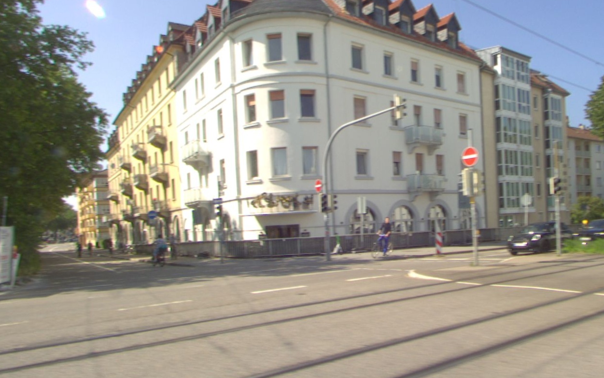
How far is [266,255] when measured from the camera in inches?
1021

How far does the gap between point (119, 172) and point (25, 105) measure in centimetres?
5577

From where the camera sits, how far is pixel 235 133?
31.9m

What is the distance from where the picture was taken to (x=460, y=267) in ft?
49.9

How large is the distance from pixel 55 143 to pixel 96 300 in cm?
1595

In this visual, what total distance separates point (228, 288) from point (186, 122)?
31594mm

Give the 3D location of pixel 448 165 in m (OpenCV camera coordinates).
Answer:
(11.62, -1.84, 36.66)

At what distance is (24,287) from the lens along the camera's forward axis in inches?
650

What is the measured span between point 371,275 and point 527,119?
3529cm

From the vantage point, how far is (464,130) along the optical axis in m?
38.5

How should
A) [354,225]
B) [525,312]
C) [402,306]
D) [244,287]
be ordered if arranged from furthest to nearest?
[354,225]
[244,287]
[402,306]
[525,312]

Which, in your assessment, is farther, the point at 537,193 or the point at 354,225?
the point at 537,193

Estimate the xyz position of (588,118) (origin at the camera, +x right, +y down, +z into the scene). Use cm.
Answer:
(1574, -379, 2484)

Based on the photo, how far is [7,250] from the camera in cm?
1611

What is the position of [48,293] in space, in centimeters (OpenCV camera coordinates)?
(-695, 278, 1377)

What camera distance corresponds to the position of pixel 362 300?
9.02m

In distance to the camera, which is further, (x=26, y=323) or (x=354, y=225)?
(x=354, y=225)

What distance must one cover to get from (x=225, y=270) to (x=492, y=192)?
28.3 m

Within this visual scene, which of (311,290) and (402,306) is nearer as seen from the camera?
(402,306)

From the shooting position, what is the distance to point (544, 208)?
147ft

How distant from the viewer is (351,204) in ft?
101

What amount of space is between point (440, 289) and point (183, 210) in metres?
36.4

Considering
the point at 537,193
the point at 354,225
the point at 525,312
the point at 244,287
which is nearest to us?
the point at 525,312
